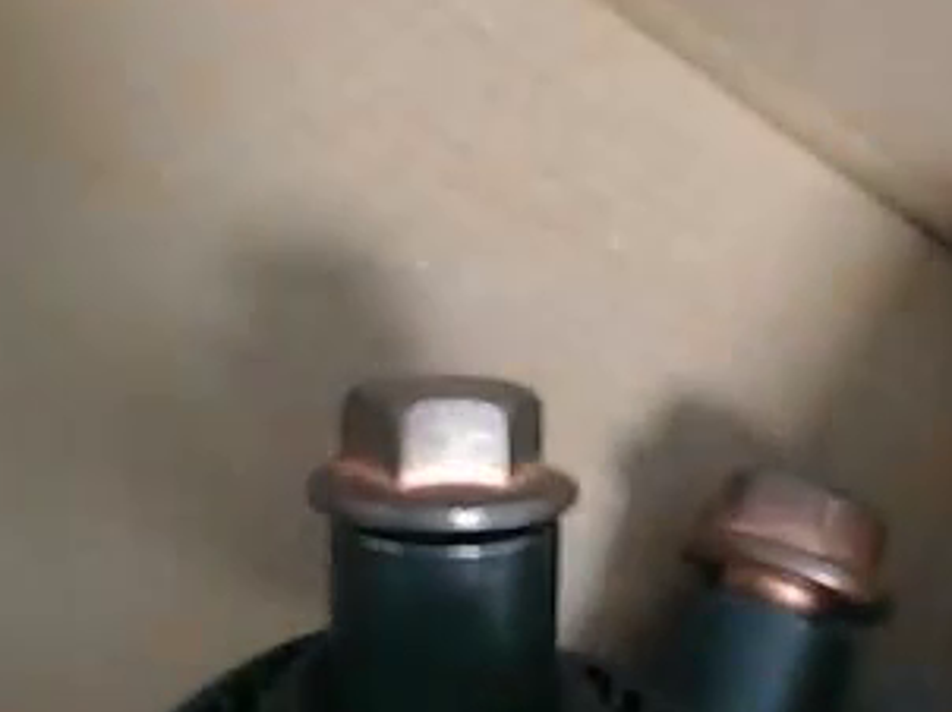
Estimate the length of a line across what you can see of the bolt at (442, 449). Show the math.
Physical size ≈ 1.3 cm
Edges: (442, 376), (442, 534)
Apparent size = 534 - 376 = 158 px
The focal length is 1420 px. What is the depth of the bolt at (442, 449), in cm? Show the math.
Depth = focal length * physical size / apparent size = 1420 * 1.3 / 158 = 11.7 cm
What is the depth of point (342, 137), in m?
0.164
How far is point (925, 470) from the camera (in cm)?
16.5
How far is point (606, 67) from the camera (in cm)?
17.1
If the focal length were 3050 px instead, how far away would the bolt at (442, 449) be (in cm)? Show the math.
Depth = focal length * physical size / apparent size = 3050 * 1.3 / 158 = 25.1 cm
